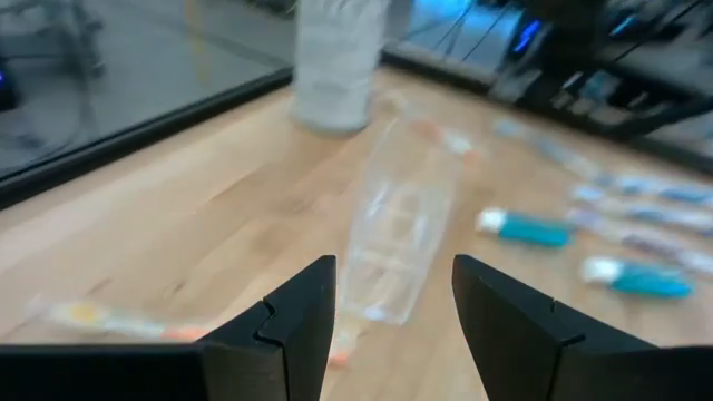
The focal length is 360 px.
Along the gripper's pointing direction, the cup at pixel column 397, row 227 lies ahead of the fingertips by nine inches.
